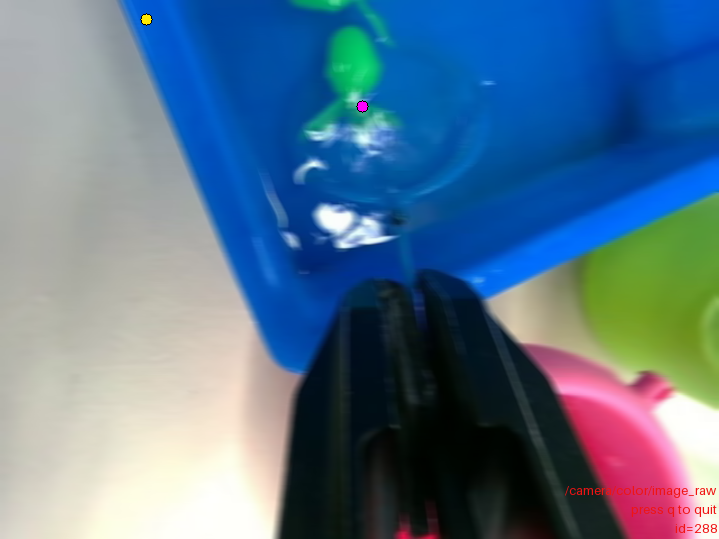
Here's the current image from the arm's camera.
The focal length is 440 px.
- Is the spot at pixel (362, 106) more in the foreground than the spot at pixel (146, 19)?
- no
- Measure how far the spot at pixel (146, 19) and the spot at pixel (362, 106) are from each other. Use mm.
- Just about 73 millimeters.
